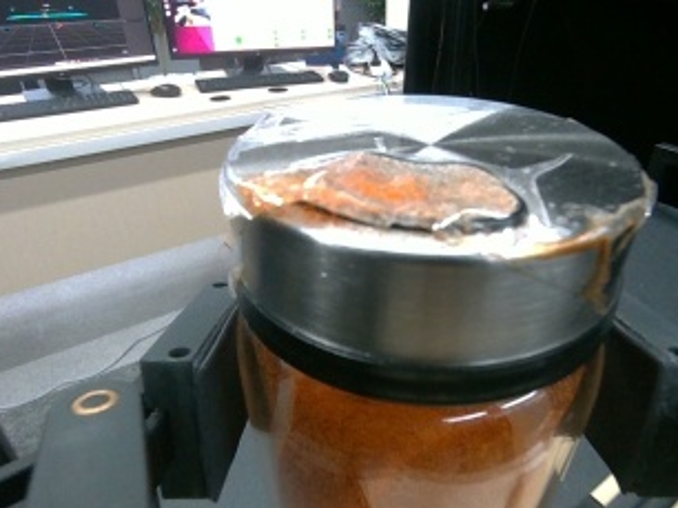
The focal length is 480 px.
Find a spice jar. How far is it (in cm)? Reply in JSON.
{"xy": [435, 214], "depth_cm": 6.0}
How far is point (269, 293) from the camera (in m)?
0.066
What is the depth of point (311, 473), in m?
0.076
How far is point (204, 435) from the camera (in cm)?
7.6
